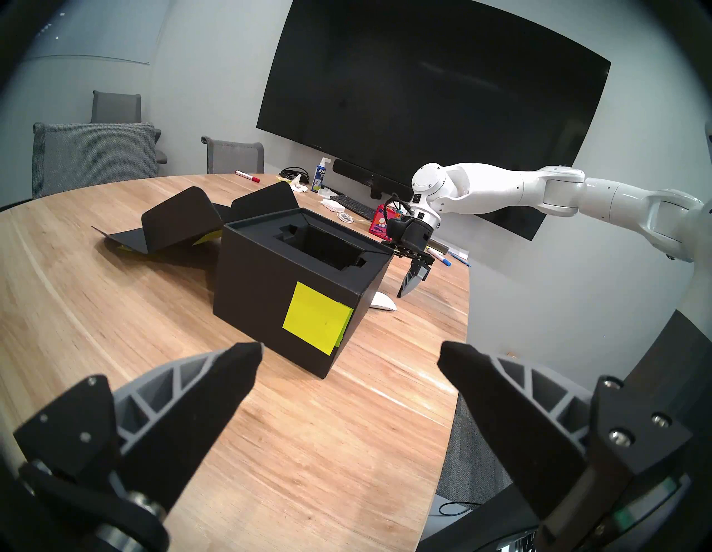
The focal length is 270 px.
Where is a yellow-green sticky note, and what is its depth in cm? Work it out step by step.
Position in the image: (318, 322)
Endpoints: (289, 306), (343, 333)
Span in pixels = sqrt((343 - 289)^2 + (333 - 306)^2) = 60 px
Physical span: about 8.1 cm
Depth = focal length * physical span / span in pixels = 270 * 8.1 / 60 = 36.5 cm
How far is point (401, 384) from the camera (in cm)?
43.3
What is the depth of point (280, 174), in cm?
157.4
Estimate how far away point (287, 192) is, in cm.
54.3
